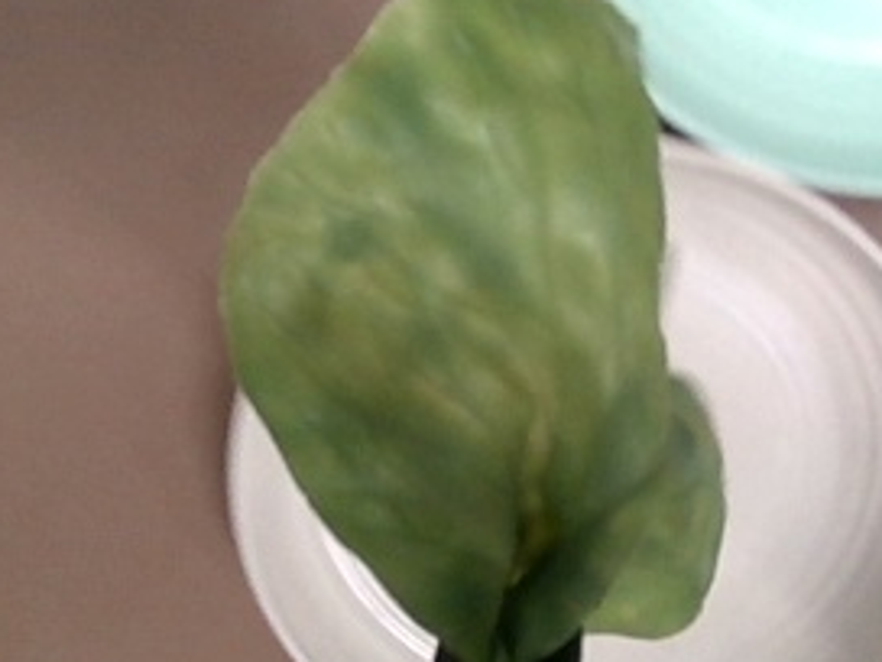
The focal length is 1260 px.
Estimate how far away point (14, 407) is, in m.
0.349
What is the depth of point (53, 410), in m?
0.350
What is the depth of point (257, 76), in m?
0.324
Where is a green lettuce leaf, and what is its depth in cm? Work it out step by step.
Location: (445, 238)
Endpoints: (239, 370), (660, 291)
Apparent size = sqrt((660 - 239)**2 + (370 - 291)**2) = 428 px
Actual size ~ 4.6 cm
Depth = focal length * actual size / apparent size = 1260 * 4.6 / 428 = 13.5 cm
